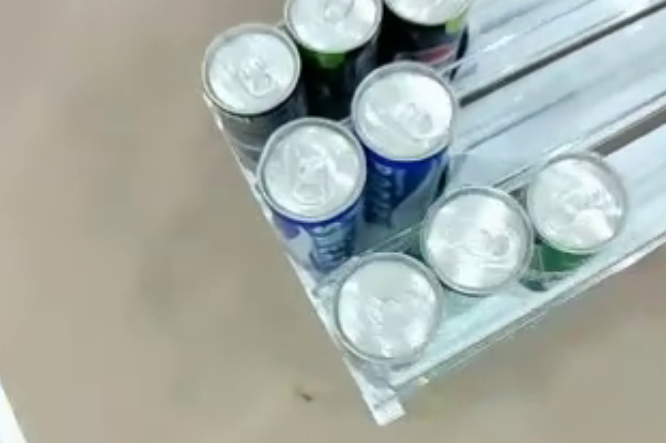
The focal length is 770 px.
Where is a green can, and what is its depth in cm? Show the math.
Position in the image: (574, 195)
Opposite edges: (573, 152), (579, 266)
Span in pixels = sqrt((579 - 573)^2 + (266 - 152)^2) = 114 px
Real span: about 5.5 cm
Distance from the camera = focal length * real span / span in pixels = 770 * 5.5 / 114 = 37.1 cm
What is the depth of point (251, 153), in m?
0.455
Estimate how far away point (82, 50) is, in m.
0.529
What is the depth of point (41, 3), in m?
0.538
